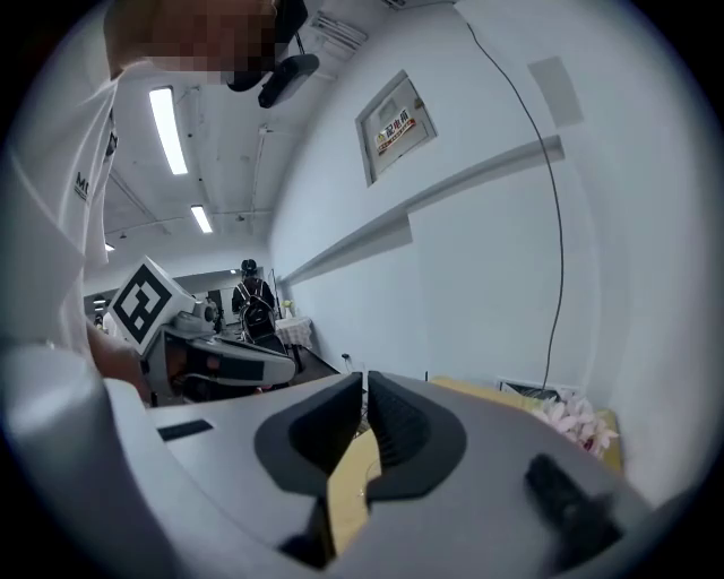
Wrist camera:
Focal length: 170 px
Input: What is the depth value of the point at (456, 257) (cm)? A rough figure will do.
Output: The image puts the point at (456, 257) at a depth of 62 centimetres.
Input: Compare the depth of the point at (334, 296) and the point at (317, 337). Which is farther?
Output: Of the point at (334, 296) and the point at (317, 337), the one sitting further away is the point at (317, 337).
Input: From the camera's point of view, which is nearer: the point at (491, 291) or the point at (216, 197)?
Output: When the point at (491, 291) and the point at (216, 197) are compared by distance to the camera, the closer is the point at (491, 291).
